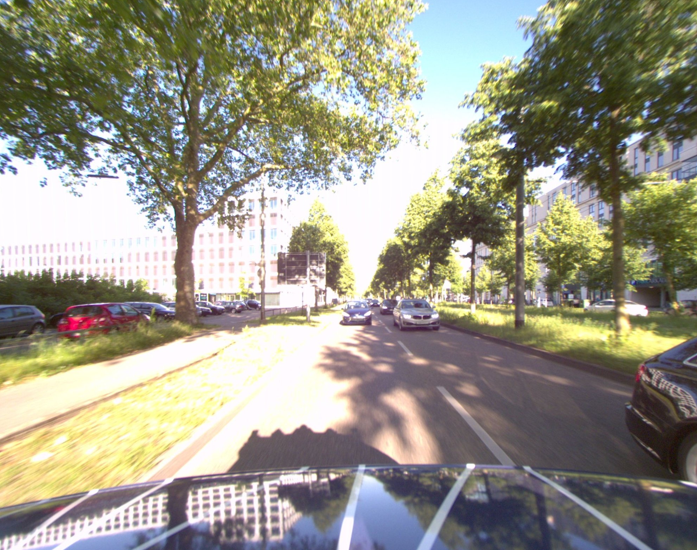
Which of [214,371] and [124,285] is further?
[124,285]

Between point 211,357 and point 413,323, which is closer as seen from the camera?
point 211,357

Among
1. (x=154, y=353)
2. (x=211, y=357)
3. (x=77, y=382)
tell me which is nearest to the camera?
(x=77, y=382)

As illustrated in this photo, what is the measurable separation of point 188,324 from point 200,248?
71.3 m

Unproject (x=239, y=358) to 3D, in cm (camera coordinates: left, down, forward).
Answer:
(264, 206, 779)

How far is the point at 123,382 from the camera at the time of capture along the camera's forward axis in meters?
5.71

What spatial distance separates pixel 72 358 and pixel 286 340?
5.63 meters

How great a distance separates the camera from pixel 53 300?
72.2ft

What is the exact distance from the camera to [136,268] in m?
82.9

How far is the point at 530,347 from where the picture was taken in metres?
8.32

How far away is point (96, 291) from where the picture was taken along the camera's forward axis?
2991cm

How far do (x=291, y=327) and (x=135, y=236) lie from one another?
3311 inches

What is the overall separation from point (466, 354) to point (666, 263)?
16.5 meters

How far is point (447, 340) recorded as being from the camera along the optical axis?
11.5 metres

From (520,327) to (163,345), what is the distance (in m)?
11.9

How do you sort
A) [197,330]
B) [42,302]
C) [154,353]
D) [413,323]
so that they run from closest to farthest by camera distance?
[154,353] → [197,330] → [413,323] → [42,302]

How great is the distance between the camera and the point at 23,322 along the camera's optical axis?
14780 mm

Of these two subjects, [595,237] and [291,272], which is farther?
[595,237]

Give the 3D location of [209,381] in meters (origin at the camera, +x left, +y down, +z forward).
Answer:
(2.56, 1.99, 5.94)

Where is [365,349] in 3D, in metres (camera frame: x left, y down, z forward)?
(-0.58, 2.41, 10.05)

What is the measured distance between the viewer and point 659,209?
16348 mm

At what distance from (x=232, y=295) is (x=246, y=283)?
10.8 m

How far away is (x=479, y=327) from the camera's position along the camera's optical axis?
13.0 m
